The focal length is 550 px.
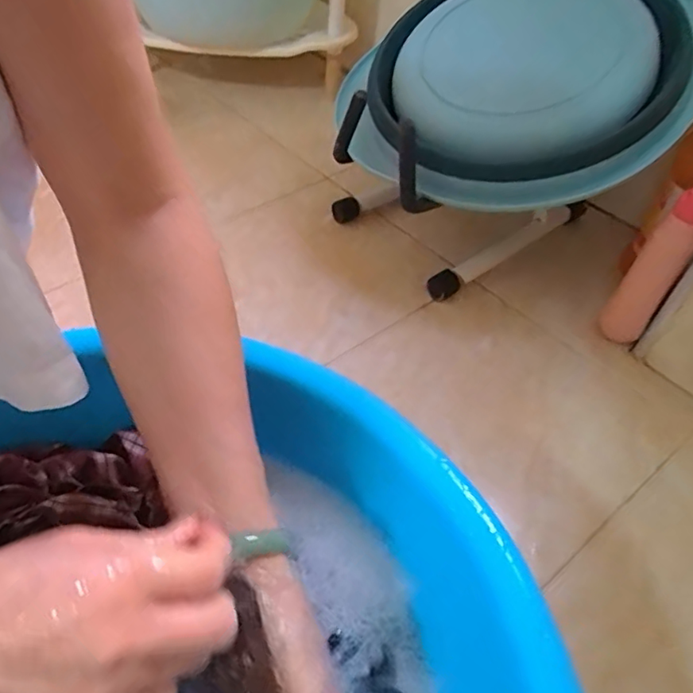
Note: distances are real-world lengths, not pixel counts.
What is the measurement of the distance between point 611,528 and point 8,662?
0.485m

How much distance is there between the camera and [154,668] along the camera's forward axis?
8.97 inches

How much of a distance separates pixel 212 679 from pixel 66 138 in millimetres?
266

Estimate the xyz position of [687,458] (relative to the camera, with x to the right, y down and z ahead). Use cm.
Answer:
(33.4, 11.0, 56.7)

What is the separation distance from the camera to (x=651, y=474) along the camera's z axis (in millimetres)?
553

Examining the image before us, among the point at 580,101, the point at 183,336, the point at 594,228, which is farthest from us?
the point at 594,228

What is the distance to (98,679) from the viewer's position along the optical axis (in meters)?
0.216

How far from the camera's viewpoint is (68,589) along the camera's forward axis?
0.717ft

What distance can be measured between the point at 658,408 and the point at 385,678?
1.354ft

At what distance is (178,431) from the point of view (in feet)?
0.986

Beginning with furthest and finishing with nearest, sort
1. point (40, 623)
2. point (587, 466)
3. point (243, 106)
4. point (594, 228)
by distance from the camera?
point (243, 106) > point (594, 228) > point (587, 466) > point (40, 623)

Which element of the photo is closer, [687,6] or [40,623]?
[40,623]

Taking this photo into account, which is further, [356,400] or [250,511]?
[356,400]

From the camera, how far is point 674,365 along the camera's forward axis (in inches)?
24.69

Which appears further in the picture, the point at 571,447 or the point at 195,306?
the point at 571,447

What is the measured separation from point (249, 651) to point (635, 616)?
0.360m

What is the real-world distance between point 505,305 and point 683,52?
305mm

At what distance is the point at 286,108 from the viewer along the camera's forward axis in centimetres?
100.3

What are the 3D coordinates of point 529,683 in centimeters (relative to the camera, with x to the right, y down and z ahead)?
(9.0, 16.7, 28.1)

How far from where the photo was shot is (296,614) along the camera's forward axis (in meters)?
0.295

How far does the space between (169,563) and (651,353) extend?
0.588m

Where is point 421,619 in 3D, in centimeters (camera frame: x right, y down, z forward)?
(4.8, 17.9, 36.9)

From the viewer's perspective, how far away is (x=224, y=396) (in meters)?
0.304
